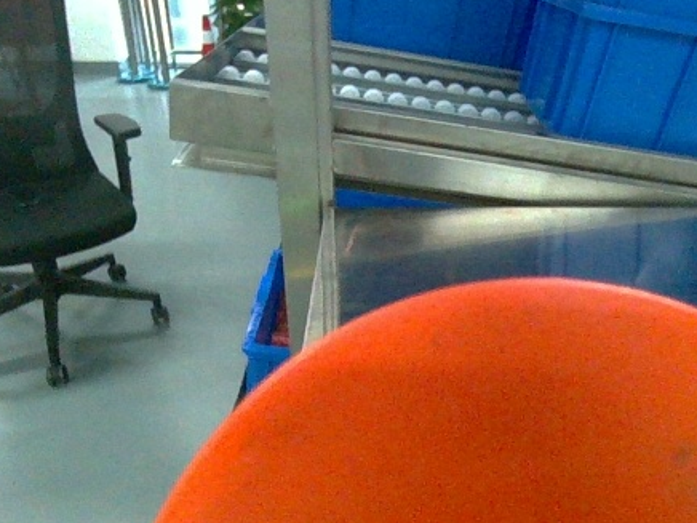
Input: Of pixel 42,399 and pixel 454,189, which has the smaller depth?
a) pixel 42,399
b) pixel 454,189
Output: b)
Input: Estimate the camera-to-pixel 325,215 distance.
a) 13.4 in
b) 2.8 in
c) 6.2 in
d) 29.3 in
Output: d)
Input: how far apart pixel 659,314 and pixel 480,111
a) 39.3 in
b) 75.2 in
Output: a)
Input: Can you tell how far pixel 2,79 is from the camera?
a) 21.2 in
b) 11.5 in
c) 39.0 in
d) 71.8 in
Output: d)
